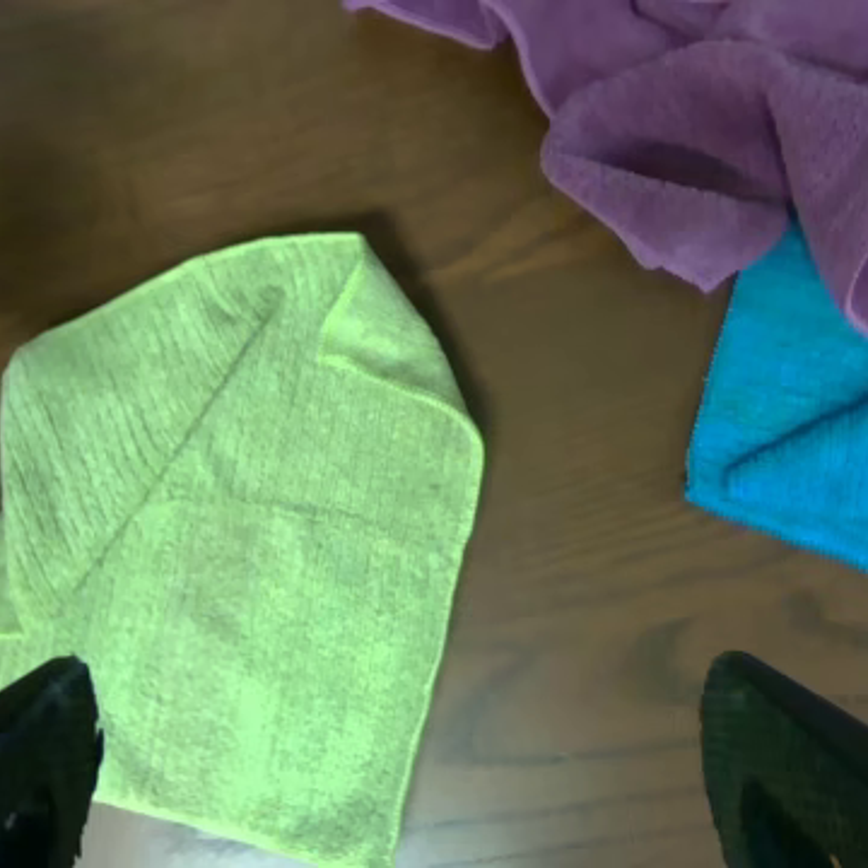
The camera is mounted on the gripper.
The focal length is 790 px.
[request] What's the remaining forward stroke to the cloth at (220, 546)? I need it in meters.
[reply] 0.257 m
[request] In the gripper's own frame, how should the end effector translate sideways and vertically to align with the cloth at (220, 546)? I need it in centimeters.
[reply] 8.5 cm to the left, 14.2 cm down
